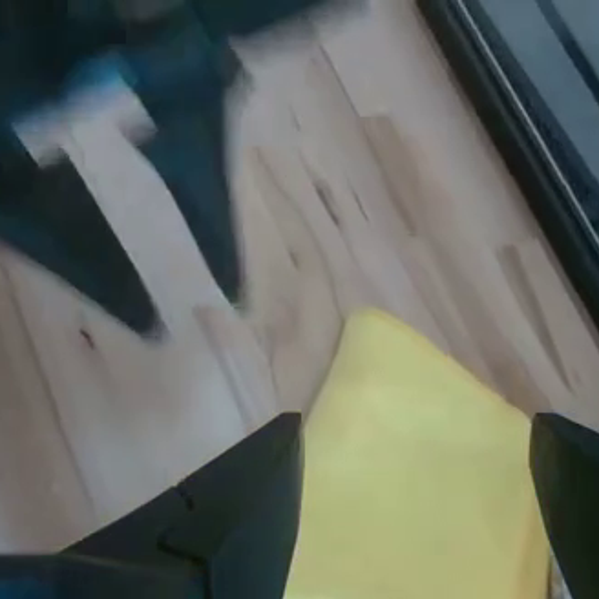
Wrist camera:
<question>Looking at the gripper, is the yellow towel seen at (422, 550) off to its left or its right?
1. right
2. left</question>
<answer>1</answer>
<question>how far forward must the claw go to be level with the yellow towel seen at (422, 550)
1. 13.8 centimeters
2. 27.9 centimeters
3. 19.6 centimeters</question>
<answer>1</answer>
